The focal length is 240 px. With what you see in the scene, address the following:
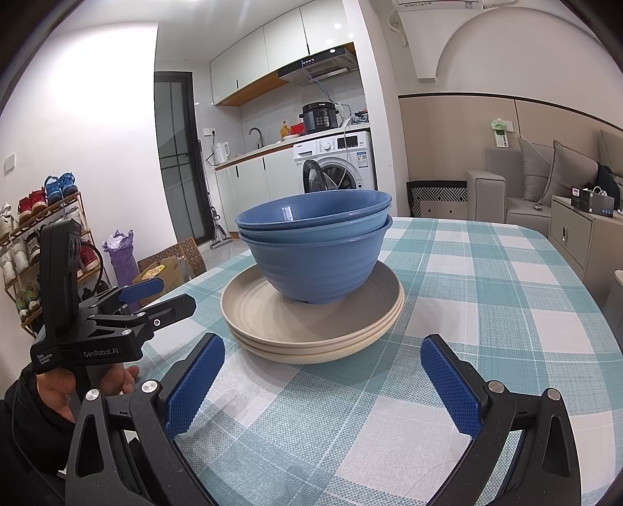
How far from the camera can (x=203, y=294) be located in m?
0.37

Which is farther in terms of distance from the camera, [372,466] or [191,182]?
[191,182]

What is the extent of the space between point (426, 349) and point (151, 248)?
177.6cm

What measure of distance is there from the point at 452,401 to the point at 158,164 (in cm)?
186.1

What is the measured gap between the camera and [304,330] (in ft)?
0.72

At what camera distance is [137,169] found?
113.6 centimetres

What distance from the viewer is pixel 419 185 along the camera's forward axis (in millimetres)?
1827

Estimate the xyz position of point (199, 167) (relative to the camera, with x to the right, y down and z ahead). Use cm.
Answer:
(-131.8, -108.5, 215.8)

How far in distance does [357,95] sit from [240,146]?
1.56 metres

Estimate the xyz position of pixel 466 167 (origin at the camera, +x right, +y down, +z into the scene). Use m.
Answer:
(1.177, -0.826, 1.569)

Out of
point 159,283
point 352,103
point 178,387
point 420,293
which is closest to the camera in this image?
point 178,387

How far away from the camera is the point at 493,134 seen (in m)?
1.31

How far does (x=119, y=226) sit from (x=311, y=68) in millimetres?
1997

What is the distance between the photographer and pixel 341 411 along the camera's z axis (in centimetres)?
15.1

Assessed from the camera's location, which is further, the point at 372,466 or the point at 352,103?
the point at 352,103

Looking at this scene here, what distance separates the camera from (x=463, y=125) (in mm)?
1416

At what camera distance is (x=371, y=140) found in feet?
4.67
